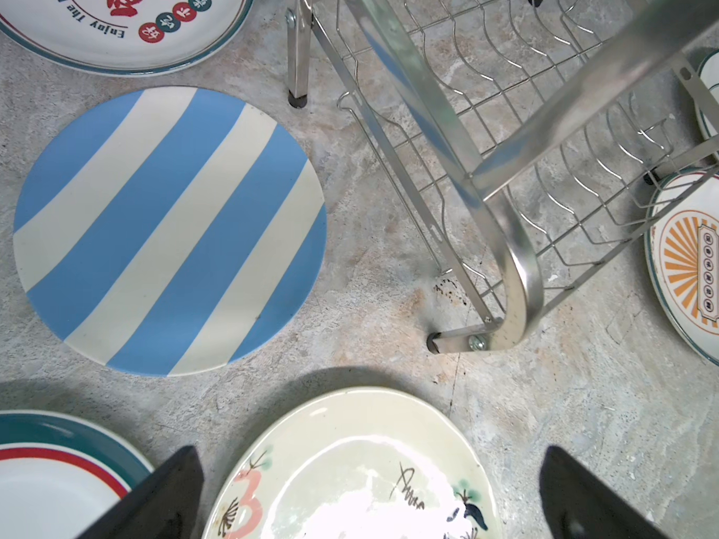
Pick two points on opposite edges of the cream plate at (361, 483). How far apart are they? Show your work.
Physical size ≈ 17.5 cm
Edges: (229, 476), (486, 476)
Size in the image = 486 − 229 = 257 px
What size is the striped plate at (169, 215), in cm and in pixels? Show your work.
Physical size ≈ 20.0 cm
Edges: (105, 102), (234, 359)
Size in the image = √((234 − 105)² + (359 − 102)²) = 288 px
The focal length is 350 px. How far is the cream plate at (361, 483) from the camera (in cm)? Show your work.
Distance from the camera = focal length × physical size ÷ size in the image = 350 × 17.5 ÷ 257 = 23.8 cm
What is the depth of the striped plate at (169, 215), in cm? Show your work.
Distance from the camera = focal length × physical size ÷ size in the image = 350 × 20.0 ÷ 288 = 24.3 cm
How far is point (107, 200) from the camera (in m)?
0.250
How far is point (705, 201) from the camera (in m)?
0.392
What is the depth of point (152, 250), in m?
0.250
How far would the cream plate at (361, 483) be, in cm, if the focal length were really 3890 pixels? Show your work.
Distance from the camera = focal length × physical size ÷ size in the image = 3890 × 17.5 ÷ 257 = 264.9 cm
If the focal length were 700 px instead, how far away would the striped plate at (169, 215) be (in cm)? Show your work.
Distance from the camera = focal length × physical size ÷ size in the image = 700 × 20.0 ÷ 288 = 48.6 cm
